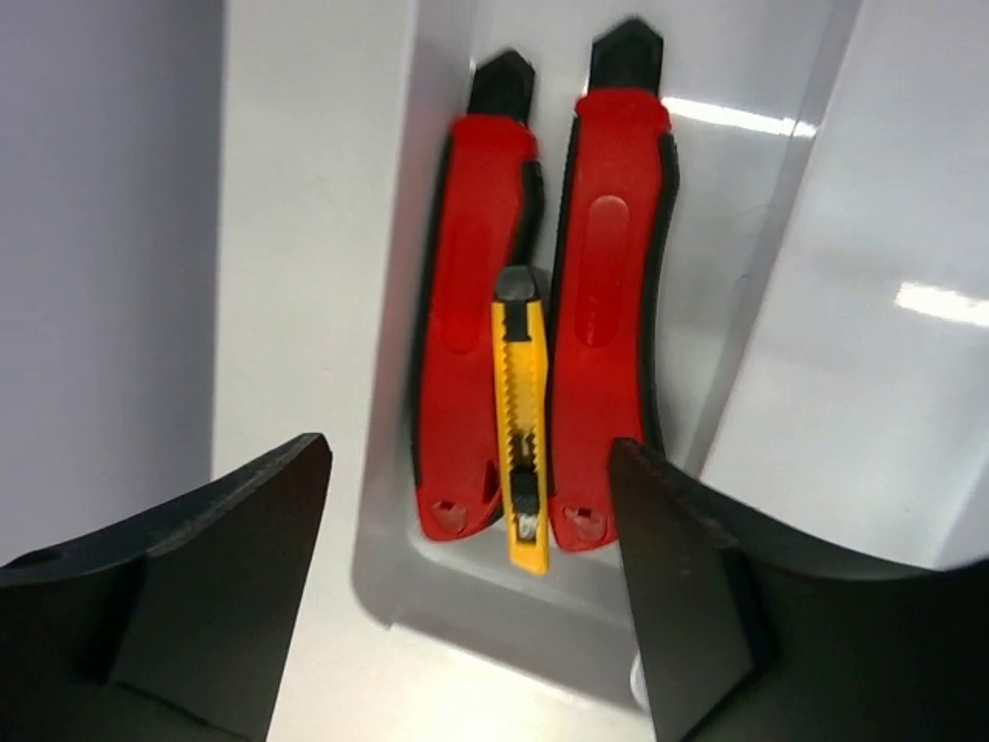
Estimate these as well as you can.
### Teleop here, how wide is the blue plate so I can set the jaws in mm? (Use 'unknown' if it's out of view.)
unknown

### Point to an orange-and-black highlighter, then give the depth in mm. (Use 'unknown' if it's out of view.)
unknown

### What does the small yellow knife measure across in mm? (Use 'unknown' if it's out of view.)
Around 15 mm.

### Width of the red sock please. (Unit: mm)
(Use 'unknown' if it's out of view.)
unknown

